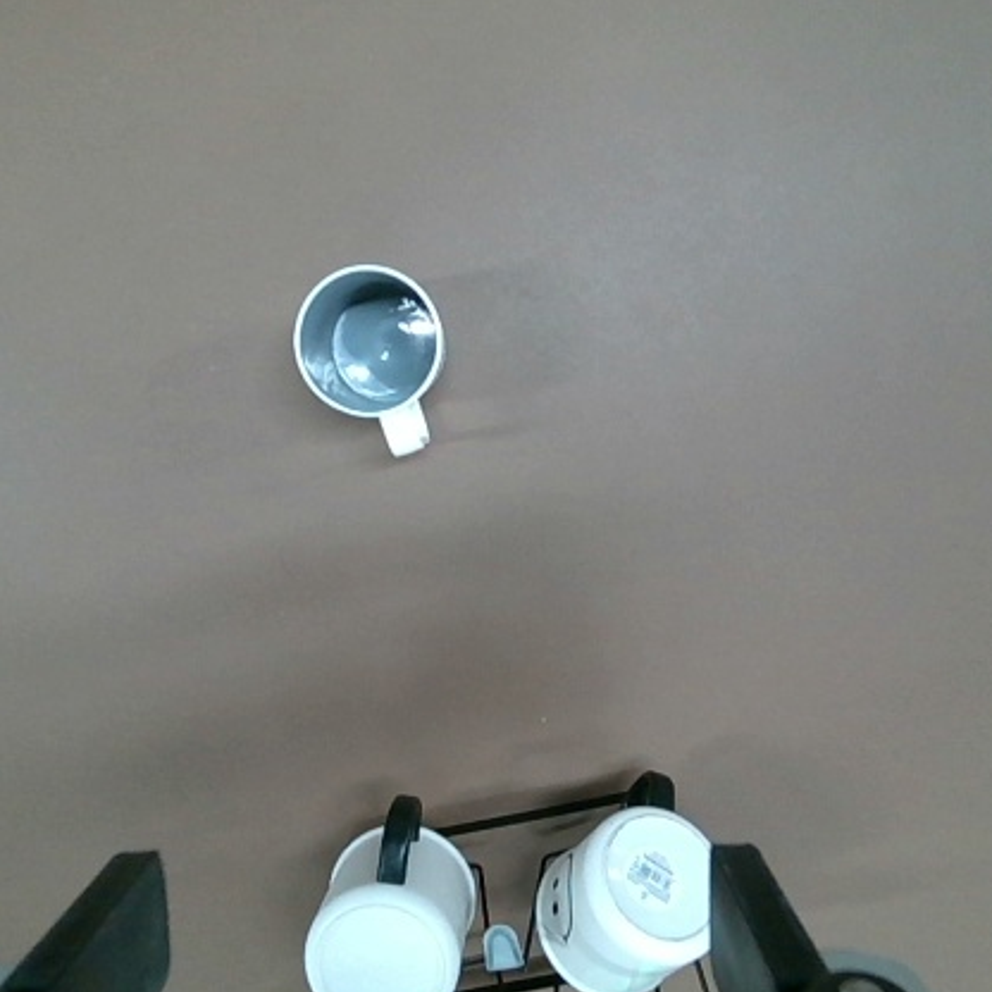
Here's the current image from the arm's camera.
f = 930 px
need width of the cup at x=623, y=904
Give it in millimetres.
83
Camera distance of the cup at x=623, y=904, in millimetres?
502
